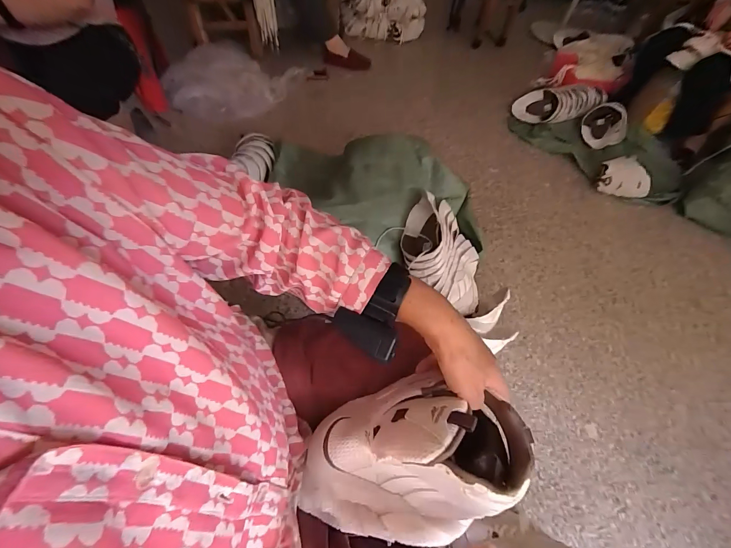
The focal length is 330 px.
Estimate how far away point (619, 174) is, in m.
1.271
